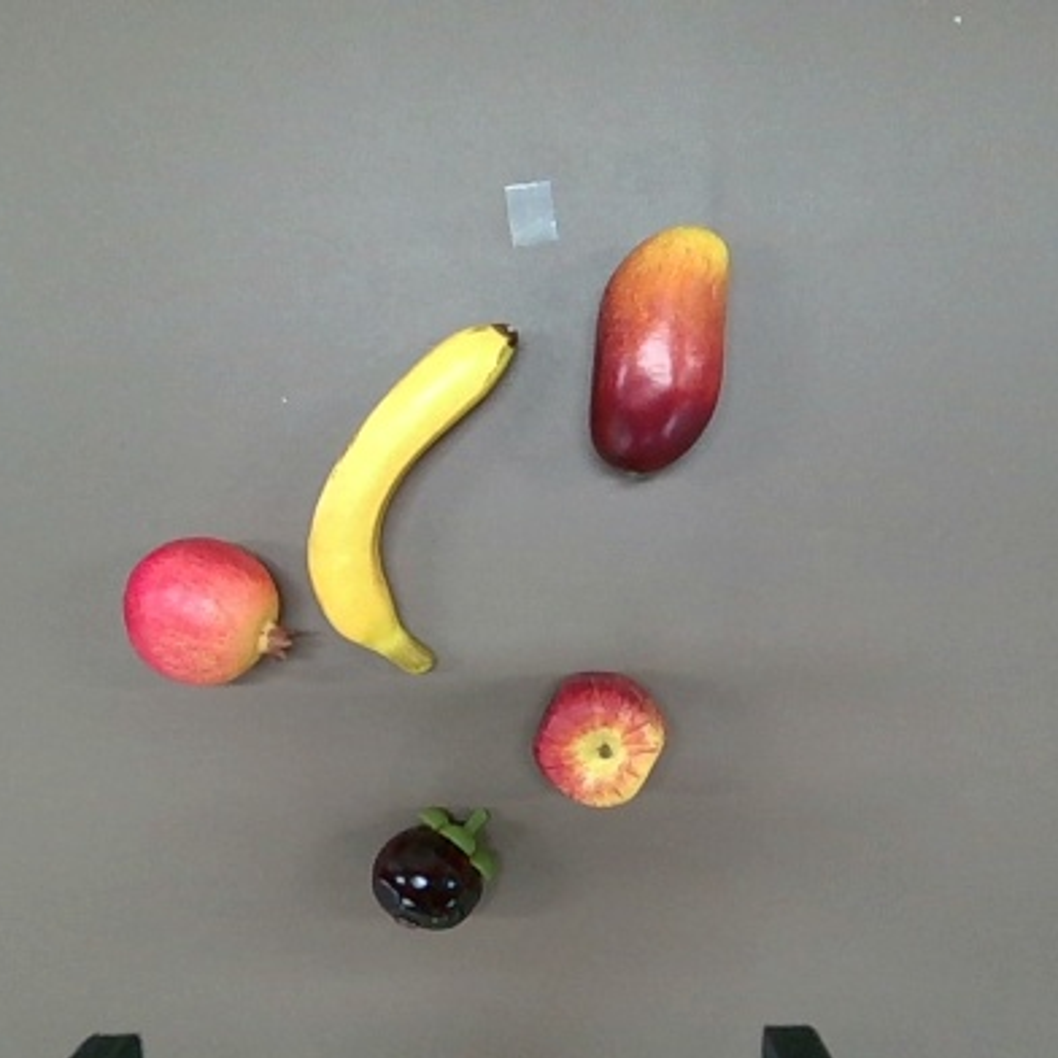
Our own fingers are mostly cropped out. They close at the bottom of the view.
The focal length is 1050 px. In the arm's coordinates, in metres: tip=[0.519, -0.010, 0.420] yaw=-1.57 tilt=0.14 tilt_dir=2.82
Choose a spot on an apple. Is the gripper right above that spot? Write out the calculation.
Apple: at (600, 735)
Going straight down, the gripper lands at: (543, 598)
Error right in the image: about 0.030 m
Error up in the image: about -0.061 m
Image right, in the arm's axes = (cos(yaw), sin(yaw)) = (cos(-1.57), sin(-1.57)) = (0.001, -1.000)
Image up, in the arm's axes = (-sin(yaw), cos(yaw)) = (1.000, 0.001)
Move = error right * image right + error up * image up = 0.030 * (0.001, -1.000) + (-0.061) * (1.000, 0.001) = (-0.061, -0.030) m
New position = tip + move = (0.519, -0.010) + (-0.061, -0.030) = (0.458, -0.040) m
Distance to move = sqrt((-0.061)^2 + (-0.030)^2) = 0.068 m
Lined up (within 0.02 m)? 0.068 >= 0.02, so no
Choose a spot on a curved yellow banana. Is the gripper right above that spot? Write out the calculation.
Curved yellow banana: at (460, 371)
Going straight down, the gripper lands at: (543, 598)
Error right in the image: about -0.040 m
Error up in the image: about 0.122 m
Image right, in the arm's axes = (cos(yaw), sin(yaw)) = (cos(-1.57), sin(-1.57)) = (0.001, -1.000)
Image up, in the arm's axes = (-sin(yaw), cos(yaw)) = (1.000, 0.001)
Move = error right * image right + error up * image up = -0.040 * (0.001, -1.000) + 0.122 * (1.000, 0.001) = (0.122, 0.040) m
New position = tip + move = (0.519, -0.010) + (0.122, 0.040) = (0.641, 0.030) m
Distance to move = sqrt(0.122^2 + 0.040^2) = 0.128 m
Lined up (within 0.02 m)? 0.128 >= 0.02, so no
